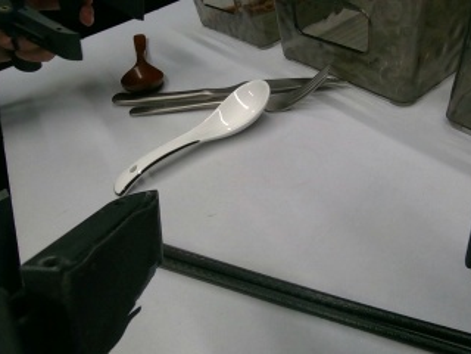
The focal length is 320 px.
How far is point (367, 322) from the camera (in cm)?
13.5
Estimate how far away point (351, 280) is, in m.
0.150
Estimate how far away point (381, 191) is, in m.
0.183
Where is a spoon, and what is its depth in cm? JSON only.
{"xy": [239, 111], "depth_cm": 24.2}
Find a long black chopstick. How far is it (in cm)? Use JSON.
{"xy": [412, 331], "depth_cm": 12.9}
